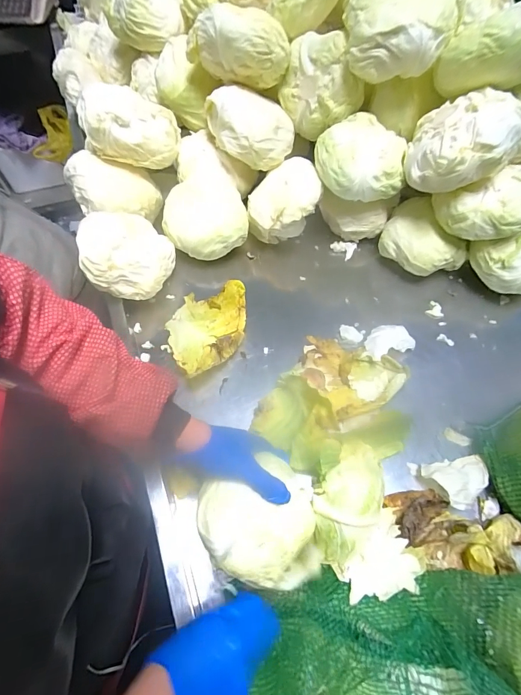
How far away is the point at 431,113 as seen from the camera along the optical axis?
1.685 ft

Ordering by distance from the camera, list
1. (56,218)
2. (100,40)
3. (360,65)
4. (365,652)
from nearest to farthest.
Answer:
(365,652)
(360,65)
(100,40)
(56,218)

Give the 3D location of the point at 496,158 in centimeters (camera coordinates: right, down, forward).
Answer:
(30.1, -24.2, 45.6)

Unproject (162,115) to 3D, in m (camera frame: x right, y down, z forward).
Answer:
(-0.169, -0.400, 0.611)

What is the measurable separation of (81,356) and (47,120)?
60.45 inches

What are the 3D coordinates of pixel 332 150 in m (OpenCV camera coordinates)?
(0.109, -0.301, 0.543)

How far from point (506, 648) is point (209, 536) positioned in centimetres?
27.4

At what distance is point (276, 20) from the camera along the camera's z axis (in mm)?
529

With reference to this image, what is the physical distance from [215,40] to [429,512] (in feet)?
2.323

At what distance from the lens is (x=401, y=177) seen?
550 millimetres

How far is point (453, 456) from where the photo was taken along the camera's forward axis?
0.475m

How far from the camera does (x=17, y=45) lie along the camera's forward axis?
42.90 inches

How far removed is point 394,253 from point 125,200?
469 mm

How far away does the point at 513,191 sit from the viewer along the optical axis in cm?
49.9

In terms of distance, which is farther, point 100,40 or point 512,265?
point 100,40

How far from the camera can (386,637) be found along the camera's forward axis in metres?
0.336

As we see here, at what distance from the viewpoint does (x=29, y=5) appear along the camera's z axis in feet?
3.365

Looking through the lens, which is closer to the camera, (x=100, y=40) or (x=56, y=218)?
(x=100, y=40)

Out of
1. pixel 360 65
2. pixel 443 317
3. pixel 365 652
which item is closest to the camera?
pixel 365 652

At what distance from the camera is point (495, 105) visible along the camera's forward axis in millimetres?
444

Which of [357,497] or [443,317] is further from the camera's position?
[443,317]

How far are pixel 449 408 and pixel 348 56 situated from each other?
0.520 m

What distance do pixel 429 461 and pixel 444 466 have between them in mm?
17
